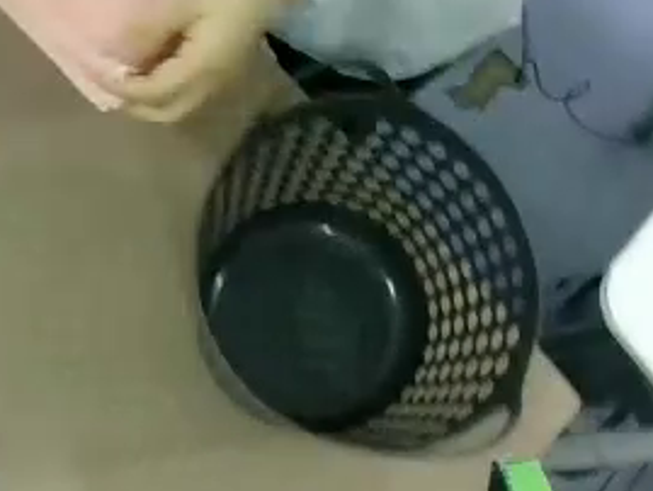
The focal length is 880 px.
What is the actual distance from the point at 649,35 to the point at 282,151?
176.7 cm

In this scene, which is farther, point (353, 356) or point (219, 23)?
point (353, 356)

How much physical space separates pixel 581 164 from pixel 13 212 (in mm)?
1511

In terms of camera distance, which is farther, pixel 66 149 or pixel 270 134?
pixel 66 149

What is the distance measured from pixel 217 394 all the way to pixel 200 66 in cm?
30.7

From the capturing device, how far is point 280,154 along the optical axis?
2.108 feet

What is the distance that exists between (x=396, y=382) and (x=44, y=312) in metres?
0.307

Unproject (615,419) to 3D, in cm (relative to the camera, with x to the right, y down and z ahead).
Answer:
(50.9, 29.7, 146.4)

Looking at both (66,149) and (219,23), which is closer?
(219,23)

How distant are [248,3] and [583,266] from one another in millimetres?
1501

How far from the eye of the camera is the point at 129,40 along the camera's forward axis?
0.538 metres

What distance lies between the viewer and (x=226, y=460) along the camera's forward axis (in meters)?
0.719

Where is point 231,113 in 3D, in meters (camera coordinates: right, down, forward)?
(-0.086, -0.122, 0.800)

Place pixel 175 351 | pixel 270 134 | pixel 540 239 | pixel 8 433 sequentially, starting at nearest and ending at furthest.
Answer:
pixel 270 134 < pixel 8 433 < pixel 175 351 < pixel 540 239

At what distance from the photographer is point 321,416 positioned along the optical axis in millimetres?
745

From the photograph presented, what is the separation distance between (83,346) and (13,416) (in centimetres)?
8.4

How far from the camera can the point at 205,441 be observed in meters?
0.718

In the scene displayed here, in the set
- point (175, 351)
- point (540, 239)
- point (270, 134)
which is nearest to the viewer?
point (270, 134)

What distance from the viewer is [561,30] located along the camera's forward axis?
2.038 m

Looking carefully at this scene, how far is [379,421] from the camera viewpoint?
714 millimetres

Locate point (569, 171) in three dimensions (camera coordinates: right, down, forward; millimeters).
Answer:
(553, -166, 1944)

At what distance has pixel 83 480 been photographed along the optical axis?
684 millimetres

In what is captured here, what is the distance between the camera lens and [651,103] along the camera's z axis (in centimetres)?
205.4
